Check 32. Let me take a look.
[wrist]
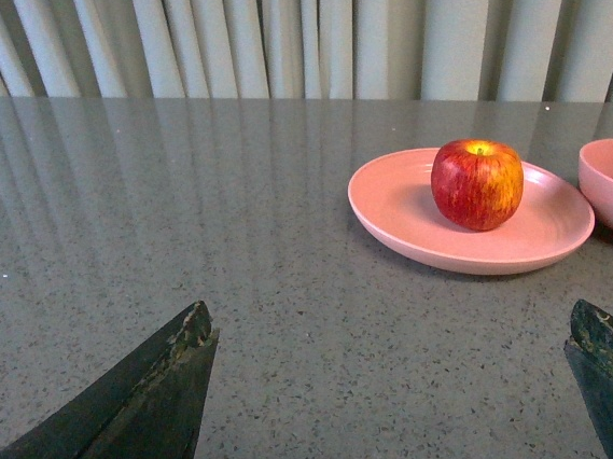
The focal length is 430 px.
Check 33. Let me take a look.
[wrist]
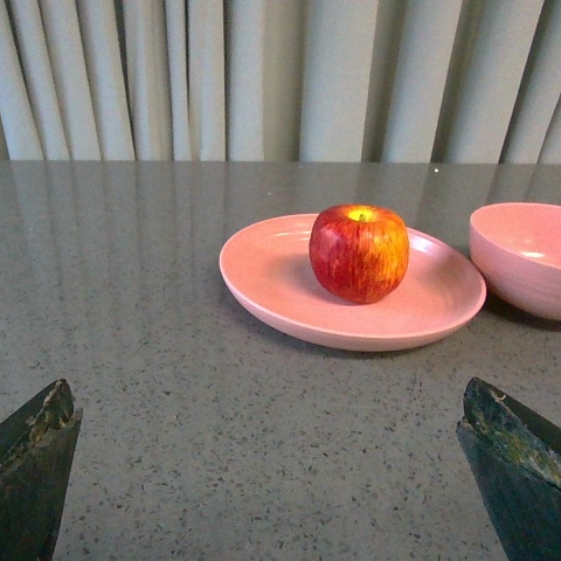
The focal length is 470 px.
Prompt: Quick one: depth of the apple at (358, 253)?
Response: 31.1 cm

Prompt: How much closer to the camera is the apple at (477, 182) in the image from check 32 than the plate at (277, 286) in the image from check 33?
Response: 5.7 cm

